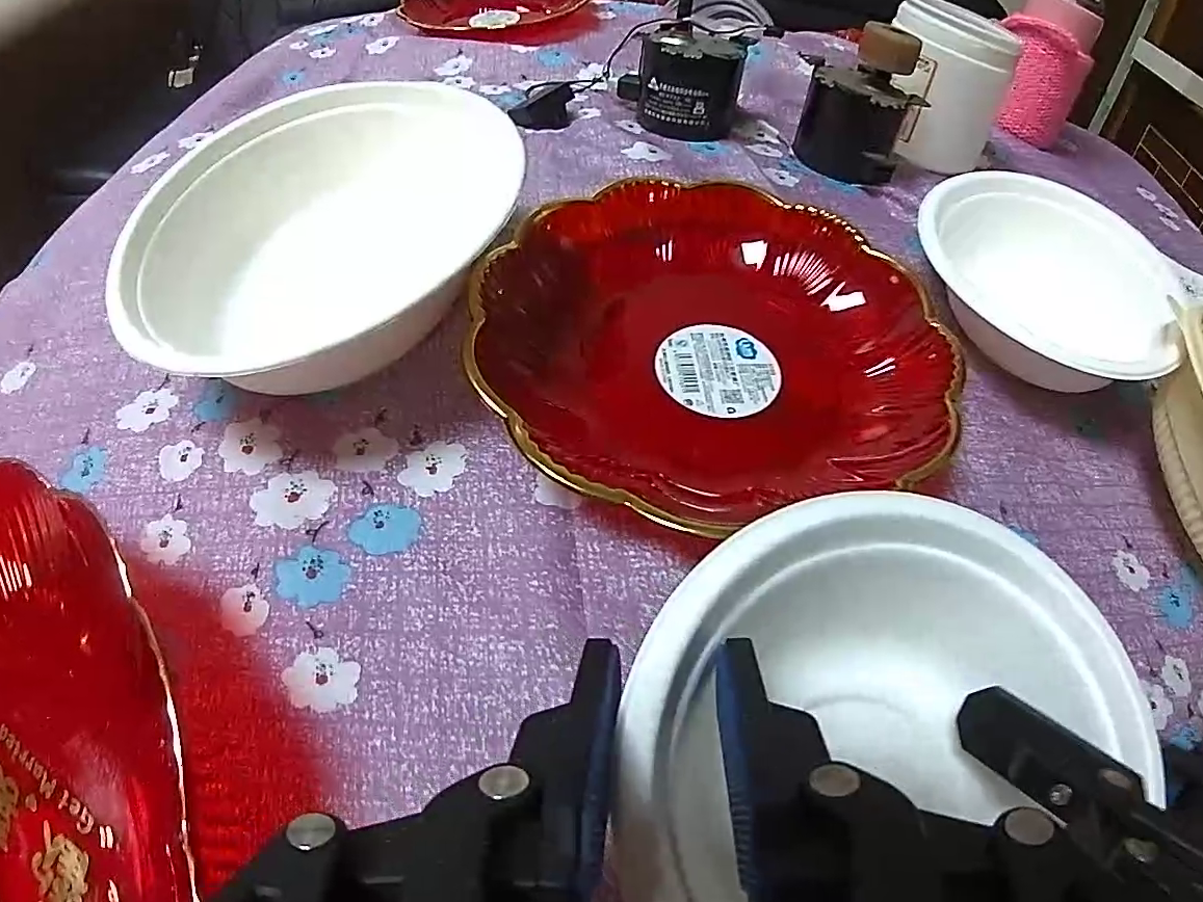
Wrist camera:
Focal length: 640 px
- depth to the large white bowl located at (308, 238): 8.4 inches
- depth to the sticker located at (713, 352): 8.8 inches
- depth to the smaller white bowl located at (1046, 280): 10.3 inches
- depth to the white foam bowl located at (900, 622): 6.0 inches
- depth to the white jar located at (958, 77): 11.6 inches
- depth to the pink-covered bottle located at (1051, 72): 14.4 inches
